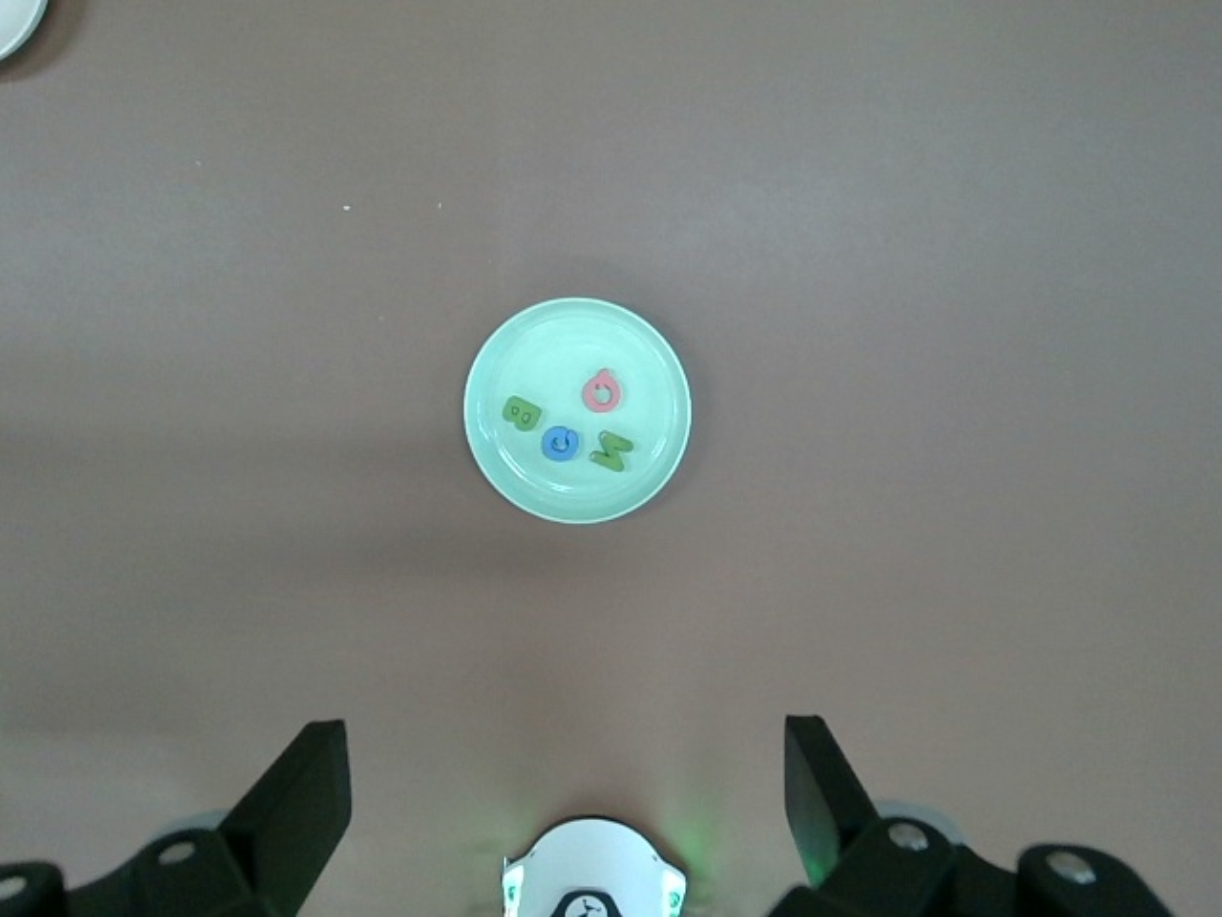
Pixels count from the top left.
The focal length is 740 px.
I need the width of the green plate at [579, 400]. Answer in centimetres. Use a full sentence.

The true width of the green plate at [579, 400] is 19.7 cm.

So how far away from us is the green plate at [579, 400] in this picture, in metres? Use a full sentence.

In this image, the depth of the green plate at [579, 400] is roughly 0.663 m.

